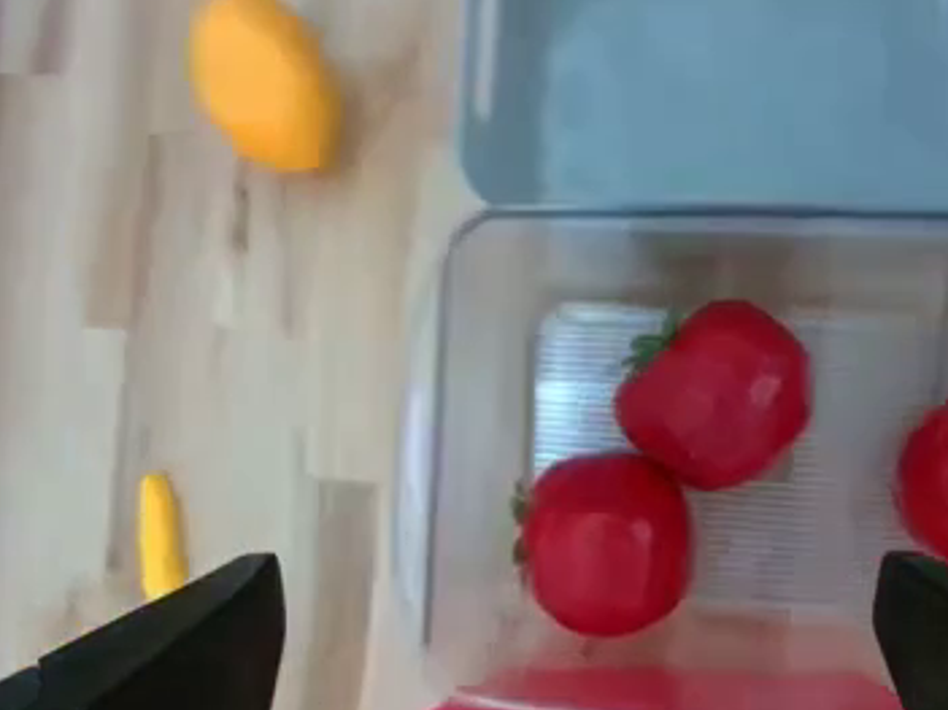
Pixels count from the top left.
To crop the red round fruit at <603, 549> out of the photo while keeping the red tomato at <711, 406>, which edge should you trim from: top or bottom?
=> bottom
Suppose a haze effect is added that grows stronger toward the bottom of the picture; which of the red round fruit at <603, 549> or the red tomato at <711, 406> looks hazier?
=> the red round fruit
